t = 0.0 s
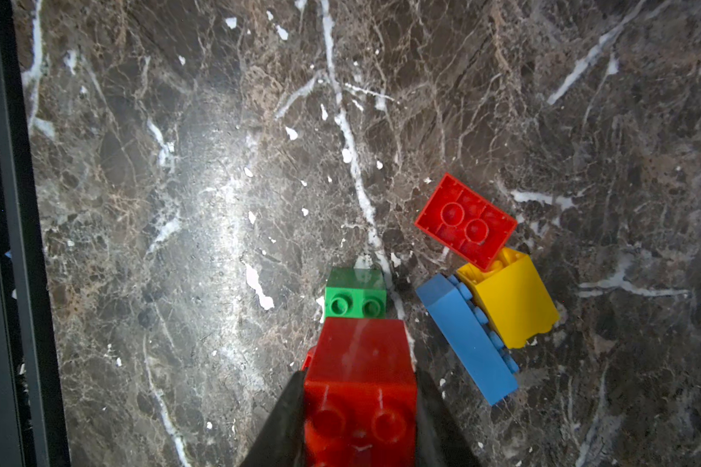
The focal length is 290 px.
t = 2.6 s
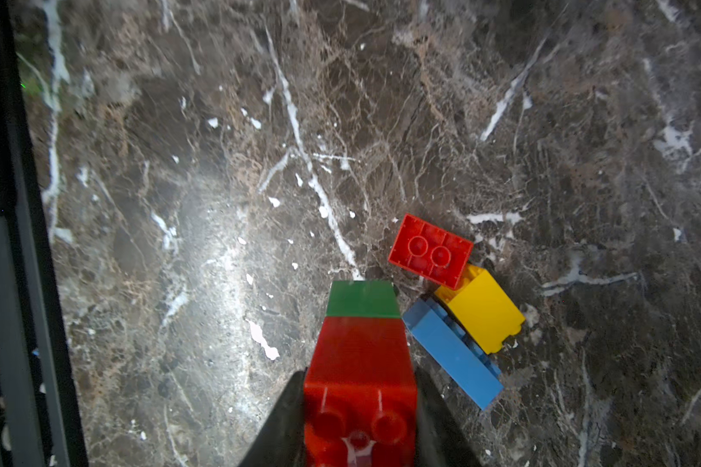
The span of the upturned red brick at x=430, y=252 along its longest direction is 4.8 centimetres.
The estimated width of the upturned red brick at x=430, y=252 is 3.2 centimetres.
